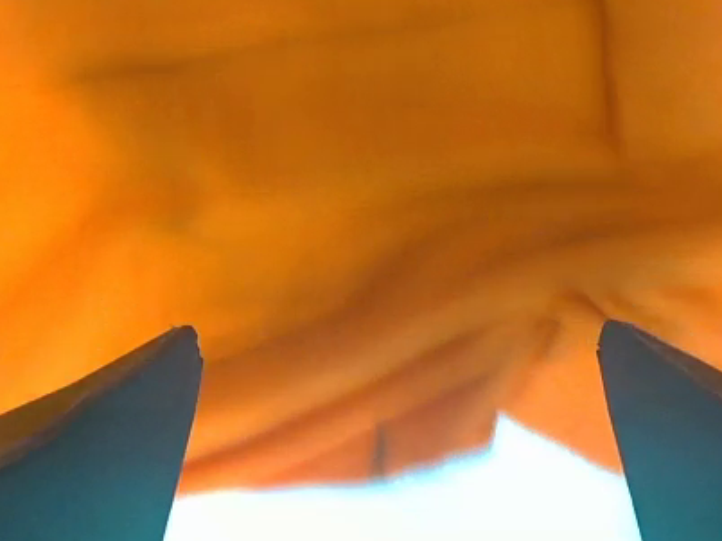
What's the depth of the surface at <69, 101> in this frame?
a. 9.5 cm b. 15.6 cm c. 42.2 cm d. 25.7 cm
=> b
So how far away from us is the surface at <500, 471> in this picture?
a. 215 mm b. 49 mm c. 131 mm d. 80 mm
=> a
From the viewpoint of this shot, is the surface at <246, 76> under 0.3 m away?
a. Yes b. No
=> a
